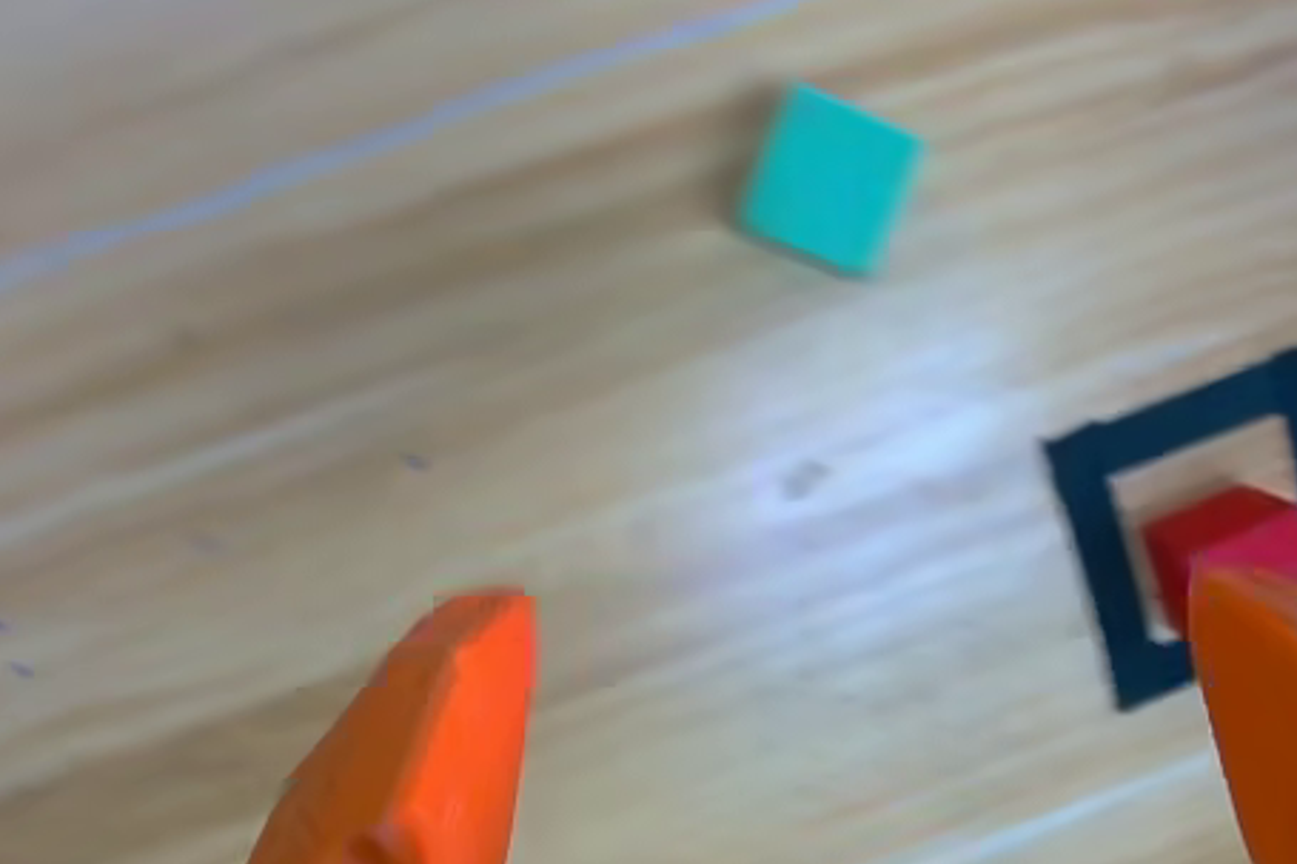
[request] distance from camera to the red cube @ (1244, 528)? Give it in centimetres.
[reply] About 34.7 centimetres.
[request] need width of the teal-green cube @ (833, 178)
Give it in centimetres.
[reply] About 4.0 centimetres.
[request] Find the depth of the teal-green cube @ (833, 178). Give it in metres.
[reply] About 0.303 metres.
